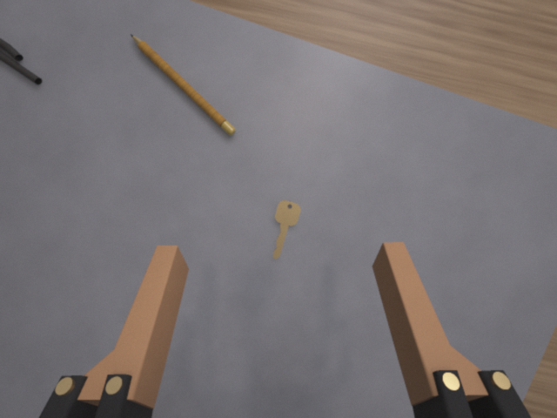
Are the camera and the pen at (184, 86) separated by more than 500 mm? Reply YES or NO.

NO

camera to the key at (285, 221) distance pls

236 mm

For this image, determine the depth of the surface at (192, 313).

246 mm

